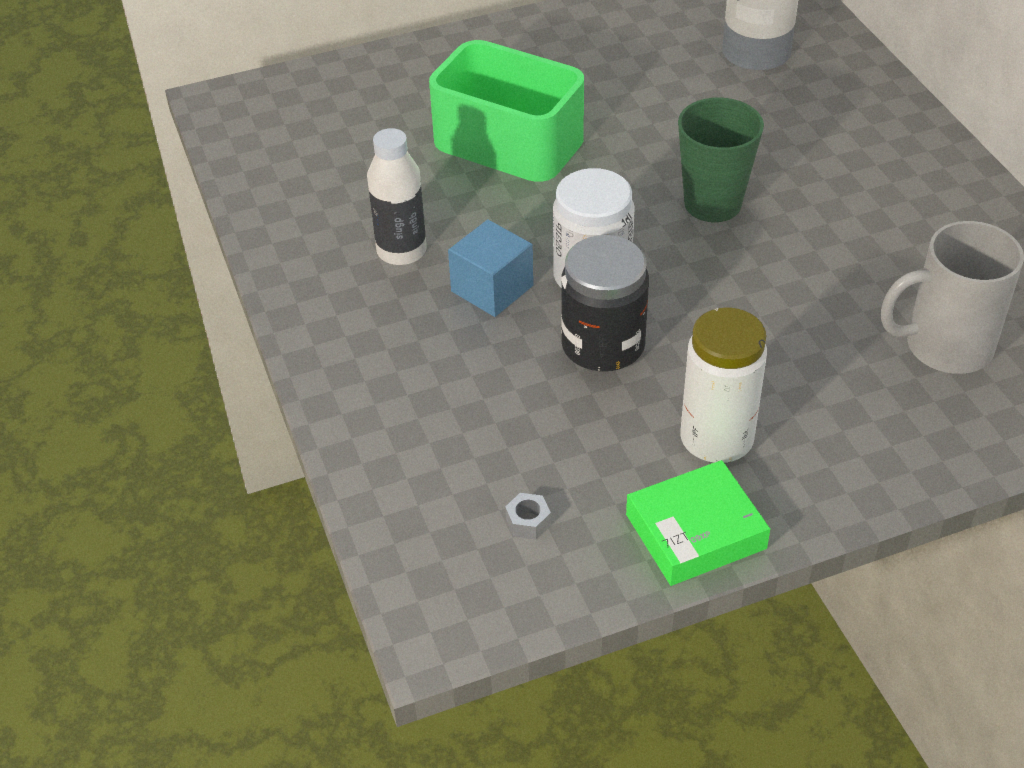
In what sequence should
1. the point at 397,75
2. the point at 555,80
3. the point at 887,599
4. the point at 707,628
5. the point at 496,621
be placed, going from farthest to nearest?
the point at 707,628 > the point at 887,599 > the point at 397,75 > the point at 555,80 > the point at 496,621

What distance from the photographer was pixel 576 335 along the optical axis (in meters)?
1.263

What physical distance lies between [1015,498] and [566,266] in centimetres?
41.6

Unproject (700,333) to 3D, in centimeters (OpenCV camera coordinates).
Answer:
(14.7, -4.0, 113.8)

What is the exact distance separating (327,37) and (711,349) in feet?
3.042

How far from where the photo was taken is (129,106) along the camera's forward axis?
3144 millimetres

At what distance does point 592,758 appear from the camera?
2.063 meters

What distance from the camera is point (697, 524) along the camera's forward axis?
113.8cm

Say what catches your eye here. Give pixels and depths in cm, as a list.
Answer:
- cube [491,267]: 130.6 cm
- jar [604,303]: 122.5 cm

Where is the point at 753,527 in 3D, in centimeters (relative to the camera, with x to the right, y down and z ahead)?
(18.8, 11.2, 113.5)

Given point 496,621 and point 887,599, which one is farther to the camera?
point 887,599

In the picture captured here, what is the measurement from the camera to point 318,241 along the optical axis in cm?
141.8

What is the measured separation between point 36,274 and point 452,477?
1.816 meters

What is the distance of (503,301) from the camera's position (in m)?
1.337

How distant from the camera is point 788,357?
4.253 ft

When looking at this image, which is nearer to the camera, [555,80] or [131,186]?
[555,80]

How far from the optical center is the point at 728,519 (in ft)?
3.742

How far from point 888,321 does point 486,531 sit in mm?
396
